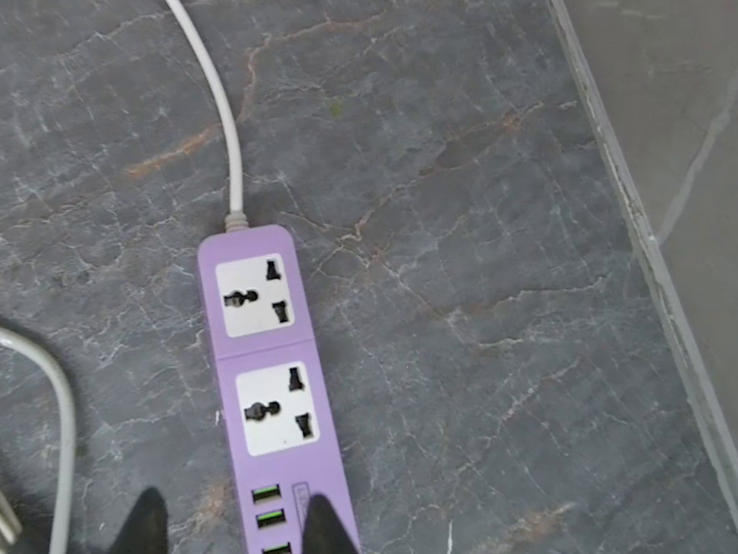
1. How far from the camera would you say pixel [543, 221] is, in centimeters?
Roughly 33.6 centimeters.
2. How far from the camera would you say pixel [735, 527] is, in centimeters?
Roughly 34.0 centimeters.
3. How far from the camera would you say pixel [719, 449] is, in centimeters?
Roughly 35.0 centimeters.
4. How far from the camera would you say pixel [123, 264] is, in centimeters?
Roughly 24.8 centimeters.
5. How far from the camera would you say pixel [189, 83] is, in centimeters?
Roughly 27.7 centimeters.
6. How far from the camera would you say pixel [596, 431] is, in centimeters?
Roughly 32.1 centimeters.
